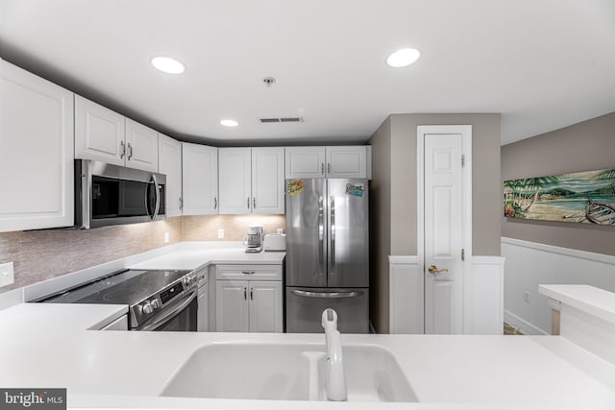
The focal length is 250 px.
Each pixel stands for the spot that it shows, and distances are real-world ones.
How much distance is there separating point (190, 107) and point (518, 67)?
2.30m

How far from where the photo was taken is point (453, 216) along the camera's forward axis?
2.22 m

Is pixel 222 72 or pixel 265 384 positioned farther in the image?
pixel 222 72

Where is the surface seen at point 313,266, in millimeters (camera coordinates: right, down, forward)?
(65, 637, 2598)

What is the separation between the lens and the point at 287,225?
8.73 feet

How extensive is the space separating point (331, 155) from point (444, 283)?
5.86ft

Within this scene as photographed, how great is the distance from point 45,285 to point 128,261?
29.2 inches

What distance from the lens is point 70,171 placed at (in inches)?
58.5

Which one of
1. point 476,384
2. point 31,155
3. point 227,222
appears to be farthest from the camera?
point 227,222

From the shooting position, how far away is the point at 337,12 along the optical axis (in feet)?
3.46

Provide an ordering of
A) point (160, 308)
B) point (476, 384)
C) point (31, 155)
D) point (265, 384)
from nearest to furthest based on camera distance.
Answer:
point (476, 384)
point (265, 384)
point (31, 155)
point (160, 308)

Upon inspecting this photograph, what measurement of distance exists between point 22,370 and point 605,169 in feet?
13.2

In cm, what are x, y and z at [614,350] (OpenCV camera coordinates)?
(99, 47, 81)

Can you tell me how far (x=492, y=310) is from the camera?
2.22m

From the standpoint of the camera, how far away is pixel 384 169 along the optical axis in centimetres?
244

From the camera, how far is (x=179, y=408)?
65cm

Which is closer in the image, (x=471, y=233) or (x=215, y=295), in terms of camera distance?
(x=471, y=233)

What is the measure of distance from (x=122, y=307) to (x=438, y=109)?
2696mm

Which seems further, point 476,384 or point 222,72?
point 222,72

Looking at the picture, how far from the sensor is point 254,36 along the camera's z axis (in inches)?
47.4

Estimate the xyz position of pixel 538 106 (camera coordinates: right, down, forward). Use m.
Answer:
(1.91, -0.82, 2.08)

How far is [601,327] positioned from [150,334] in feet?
5.55

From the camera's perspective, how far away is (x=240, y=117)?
7.66 feet
